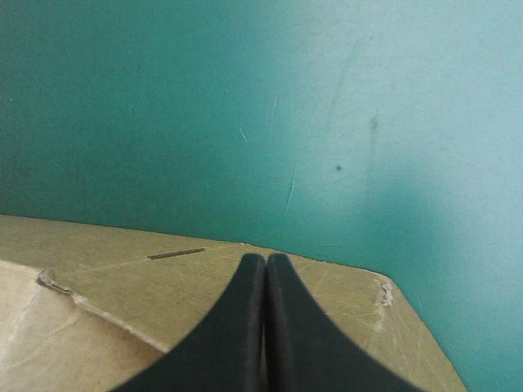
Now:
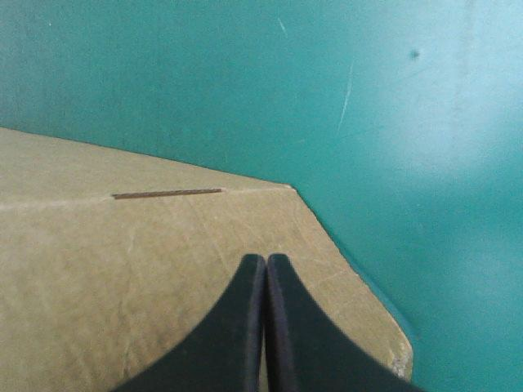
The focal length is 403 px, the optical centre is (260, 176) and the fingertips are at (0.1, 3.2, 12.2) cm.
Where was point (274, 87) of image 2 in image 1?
[234, 178]
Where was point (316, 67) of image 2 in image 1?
[268, 167]
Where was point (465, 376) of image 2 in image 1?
out of view
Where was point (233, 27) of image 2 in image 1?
[200, 130]
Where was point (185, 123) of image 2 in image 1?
[152, 201]
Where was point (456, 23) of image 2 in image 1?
[365, 151]
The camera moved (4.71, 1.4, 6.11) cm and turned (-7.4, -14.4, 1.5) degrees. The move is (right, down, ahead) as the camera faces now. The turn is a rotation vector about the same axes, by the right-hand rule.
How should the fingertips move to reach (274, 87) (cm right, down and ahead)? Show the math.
Same point in image 1: (234, 178)
Lens distortion: small
Without the rotation = (234, 178) rotated by (7.4, 14.4, -1.5) degrees = (336, 124)
Disparity in x = 336 − 274 = 62 px
Pixels from centre = 336 − 260 = 76 px
Depth = (focal length × move right − pixels from centre × move ahead) / disparity = (403 × 4.71 − 76 × 6.11) / 62 = (1898.13 − 464.36) / 62 = 1433.77 / 62 = 23.1 cm
Right of the camera = (x − centre x) × depth / focal length = (274 − 260) × 23.1 / 403 = 0.8 cm
Down from the camera = (y − centre y) × depth / focal length = (87 − 176) × 23.1 / 403 = -5.1 cm
Offset = (right, down, depth) − fingertips = (0.8, -5.1, 23.1) − (0.1, 3.2, 12.2) = (0.7, -8.3, 10.9) cm
Between the fingers? no
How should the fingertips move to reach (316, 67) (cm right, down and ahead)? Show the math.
Same point in image 1: (268, 167)
Lens distortion: small
Without the rotation = (268, 167) rotated by (7.4, 14.4, -1.5) degrees = (372, 111)
Disparity in x = 372 − 316 = 56 px
Pixels from centre = 372 − 260 = 112 px
Depth = (focal length × move right − pixels from centre × move ahead) / disparity = (403 × 4.71 − 112 × 6.11) / 56 = (1898.13 − 684.32) / 56 = 1213.81 / 56 = 21.7 cm
Right of the camera = (x − centre x) × depth / focal length = (316 − 260) × 21.7 / 403 = 3.0 cm
Down from the camera = (y − centre y) × depth / focal length = (67 − 176) × 21.7 / 403 = -5.9 cm
Offset = (right, down, depth) − fingertips = (3.0, -5.9, 21.7) − (0.1, 3.2, 12.2) = (2.9, -9.1, 9.5) cm
Between the fingers? no
